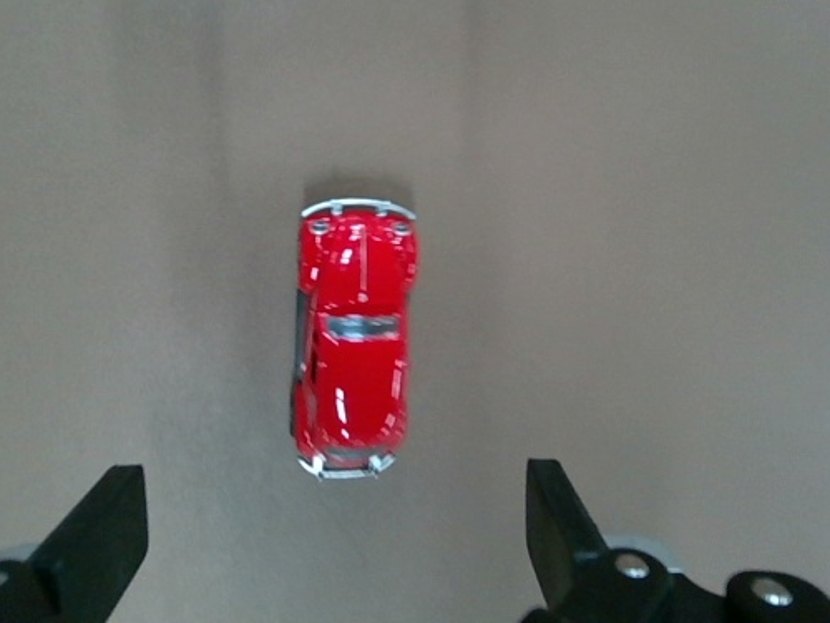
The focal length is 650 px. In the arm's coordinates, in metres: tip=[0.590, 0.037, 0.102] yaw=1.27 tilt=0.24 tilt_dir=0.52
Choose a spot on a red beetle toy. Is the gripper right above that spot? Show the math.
Red beetle toy: pixel (352, 341)
Going straight down, the gripper lands at: (317, 360)
Error right in the picture ~ 0.012 m
Error up in the picture ~ 0.008 m
Picture right, in the arm's axes = (cos(yaw), sin(yaw)) = (cos(1.27), sin(1.27)) = (0.296, 0.955)
Picture up, in the arm's axes = (-sin(yaw), cos(yaw)) = (-0.955, 0.296)
Move = error right * picture right + error up * picture up = 0.012 * (0.296, 0.955) + 0.008 * (-0.955, 0.296) = (-0.004, 0.014) m
New position = tip + move = (0.590, 0.037) + (-0.004, 0.014) = (0.586, 0.051) m
Distance to move = sqrt((-0.004)**2 + 0.014**2) = 0.015 m
Lined up (within 0.02 m)? 0.015 < 0.02, so yes
